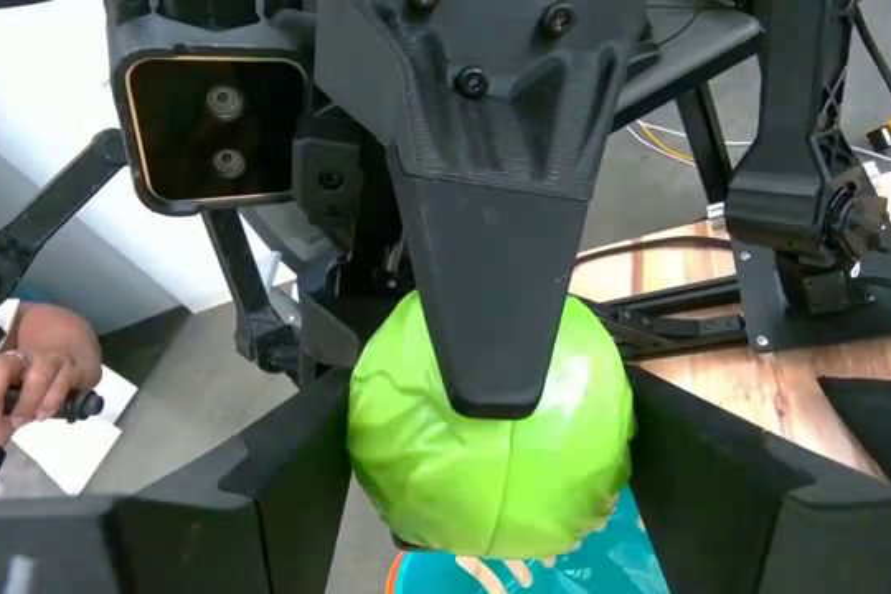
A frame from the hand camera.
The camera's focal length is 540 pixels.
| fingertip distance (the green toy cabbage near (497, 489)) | 1.1 in |
